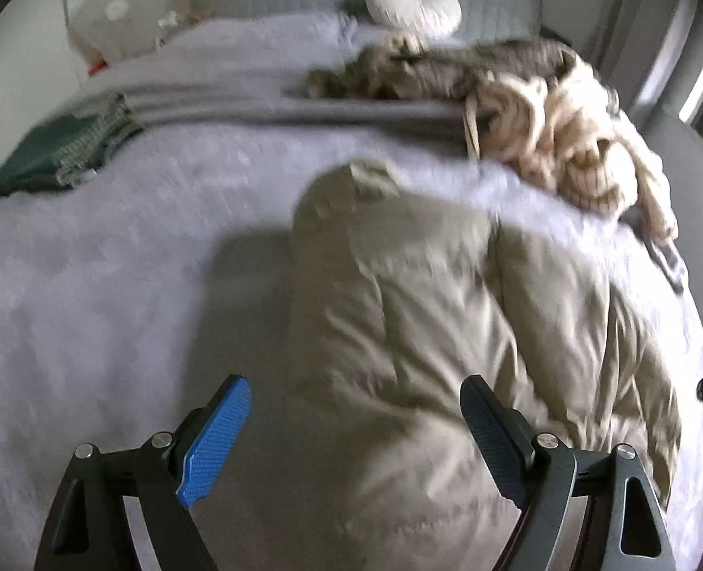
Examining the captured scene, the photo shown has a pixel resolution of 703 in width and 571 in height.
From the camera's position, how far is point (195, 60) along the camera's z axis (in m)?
0.541

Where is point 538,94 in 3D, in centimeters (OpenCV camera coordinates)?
(27.4, -28.5, 31.5)

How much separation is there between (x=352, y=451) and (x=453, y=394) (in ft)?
0.160

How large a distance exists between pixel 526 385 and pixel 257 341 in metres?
0.187

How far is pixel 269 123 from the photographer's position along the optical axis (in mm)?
404

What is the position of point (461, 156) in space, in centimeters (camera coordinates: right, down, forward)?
(17.5, -20.5, 42.8)

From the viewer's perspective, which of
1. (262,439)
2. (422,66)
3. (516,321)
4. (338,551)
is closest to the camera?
(338,551)

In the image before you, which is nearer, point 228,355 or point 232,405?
point 232,405

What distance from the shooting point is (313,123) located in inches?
16.37

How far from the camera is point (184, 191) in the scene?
0.303 meters

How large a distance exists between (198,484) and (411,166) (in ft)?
1.352

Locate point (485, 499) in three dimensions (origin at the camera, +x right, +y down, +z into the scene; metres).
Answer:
(0.056, 0.089, 0.094)

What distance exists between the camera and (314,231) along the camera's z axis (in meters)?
0.185

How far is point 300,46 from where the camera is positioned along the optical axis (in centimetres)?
60.3

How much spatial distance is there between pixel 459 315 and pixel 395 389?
0.044 m

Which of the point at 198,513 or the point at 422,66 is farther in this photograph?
the point at 422,66

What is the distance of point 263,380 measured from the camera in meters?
0.209

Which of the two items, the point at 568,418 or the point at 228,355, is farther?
the point at 228,355

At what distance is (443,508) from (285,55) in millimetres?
827

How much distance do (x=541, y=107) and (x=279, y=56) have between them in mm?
592

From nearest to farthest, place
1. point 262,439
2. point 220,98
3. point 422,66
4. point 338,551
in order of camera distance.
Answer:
1. point 338,551
2. point 262,439
3. point 422,66
4. point 220,98

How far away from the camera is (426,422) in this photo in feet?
0.373

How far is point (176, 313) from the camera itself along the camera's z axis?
0.743 feet
